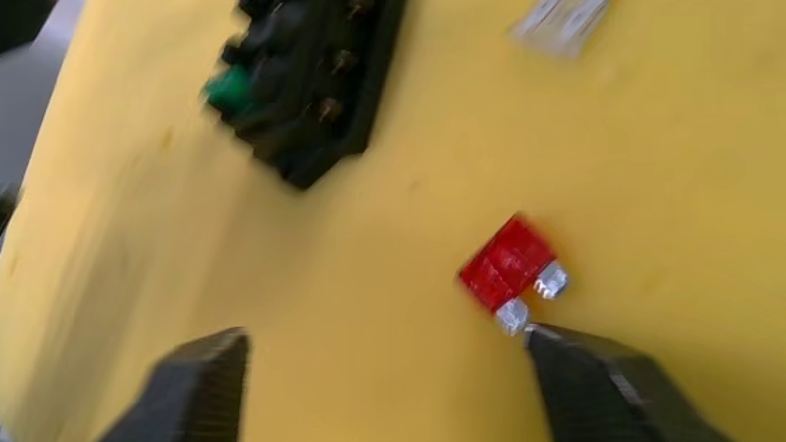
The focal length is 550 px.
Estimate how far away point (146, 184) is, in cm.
27.3
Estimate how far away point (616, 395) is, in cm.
7.1
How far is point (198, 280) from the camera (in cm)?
20.4
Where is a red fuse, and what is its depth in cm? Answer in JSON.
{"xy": [518, 260], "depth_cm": 10.5}
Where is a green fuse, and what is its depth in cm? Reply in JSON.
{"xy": [227, 91], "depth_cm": 16.2}
